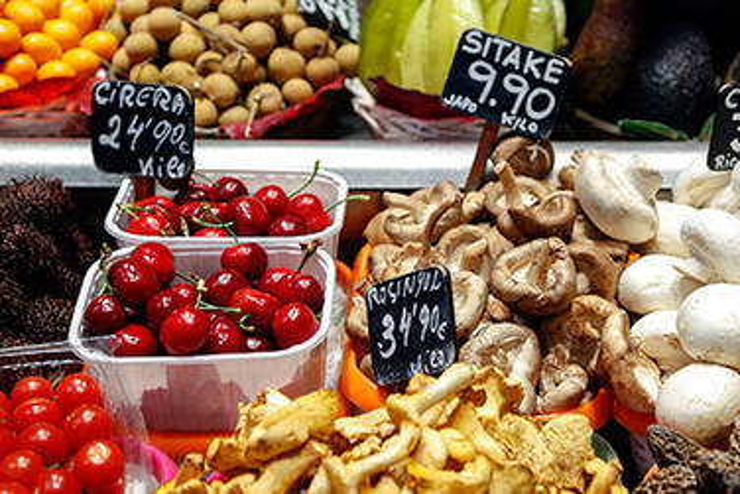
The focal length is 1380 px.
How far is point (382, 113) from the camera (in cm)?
119.3
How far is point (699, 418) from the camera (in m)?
0.824
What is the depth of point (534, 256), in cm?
91.1
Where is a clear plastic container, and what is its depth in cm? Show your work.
Location: (213, 372)
Endpoints: (91, 372), (341, 335)
Span in pixels = √((341 - 91)² + (372 - 335)²) = 253 px
Actual span ≈ 15.5 cm
Distance = focal length · actual span / span in pixels = 1380 · 15.5 / 253 = 84.5 cm
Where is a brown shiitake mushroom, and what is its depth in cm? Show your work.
Location: (536, 278)
Endpoints: (491, 286), (575, 270)
Span in pixels = √((575 - 491)² + (286 - 270)²) = 86 px
Actual span ≈ 5.6 cm
Distance = focal length · actual span / span in pixels = 1380 · 5.6 / 86 = 89.9 cm
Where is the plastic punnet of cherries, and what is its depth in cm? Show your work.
Location: (203, 304)
Endpoints: (85, 309), (321, 302)
Span in pixels = √((321 - 85)² + (309 - 302)²) = 236 px
Actual span ≈ 14.6 cm
Distance = focal length · actual span / span in pixels = 1380 · 14.6 / 236 = 85.4 cm
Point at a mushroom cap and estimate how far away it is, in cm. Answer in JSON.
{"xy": [729, 325], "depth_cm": 83.6}
